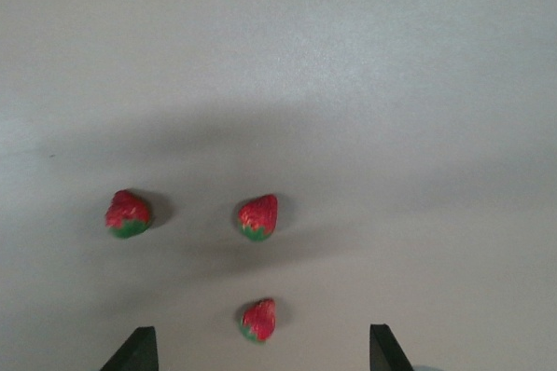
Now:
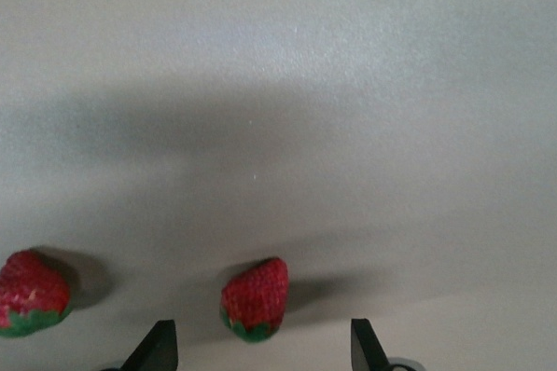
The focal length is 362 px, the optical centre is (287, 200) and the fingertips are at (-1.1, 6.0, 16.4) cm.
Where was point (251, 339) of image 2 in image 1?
[254, 240]
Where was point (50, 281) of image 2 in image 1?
[141, 205]
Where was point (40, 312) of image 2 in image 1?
[137, 221]
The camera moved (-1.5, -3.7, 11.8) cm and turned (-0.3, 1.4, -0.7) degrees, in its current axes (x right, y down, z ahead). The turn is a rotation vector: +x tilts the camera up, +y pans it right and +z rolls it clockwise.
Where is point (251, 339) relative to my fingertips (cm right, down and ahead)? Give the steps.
Same point in image 1: (254, 240)
Lens distortion: small
Corrected for the turn = (254, 240) rotated by (0.3, -1.4, 0.7) degrees = (245, 238)
Parallax in y = 238 − 339 = -101 px
Pixels from centre = 238 − 200 = 38 px
Depth = (focal length × move down − pixels from centre × move ahead) ÷ parallax = (362 × (-3.7) − 38 × 11.8) ÷ (-101) = (-1339.4 − 448.4) ÷ (-101) = -1787.8 ÷ (-101) = 17.7 cm
Right of the camera = (x − centre x) × depth ÷ focal length = (251 − 287) × 17.7 ÷ 362 = -1.8 cm
Down from the camera = (y − centre y) × depth ÷ focal length = (339 − 200) × 17.7 ÷ 362 = 6.8 cm
Offset = (right, down, depth) − fingertips = (-1.8, 6.8, 17.7) − (-1.1, 6.0, 16.4) = (-0.7, 0.8, 1.3) cm
Between the fingers? maybe
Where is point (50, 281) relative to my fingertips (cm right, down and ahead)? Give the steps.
Same point in image 1: (141, 205)
Lens distortion: small
Corrected for the turn = (141, 205) rotated by (0.3, -1.4, 0.7) degrees = (131, 201)
Parallax in x = 131 − 50 = 81 px
Pixels from centre = 131 − 287 = -156 px
Depth = (focal length × move right − pixels from centre × move ahead) ÷ parallax = (362 × (-1.5) − (-156) × 11.8) ÷ 81 = (-543 − (-1840.8)) ÷ 81 = 1297.8 ÷ 81 = 16.0 cm
Right of the camera = (x − centre x) × depth ÷ focal length = (50 − 287) × 16.0 ÷ 362 = -10.5 cm
Down from the camera = (y − centre y) × depth ÷ focal length = (281 − 200) × 16.0 ÷ 362 = 3.6 cm
Offset = (right, down, depth) − fingertips = (-10.5, 3.6, 16.0) − (-1.1, 6.0, 16.4) = (-9.4, -2.4, -0.4) cm
Between the fingers? no
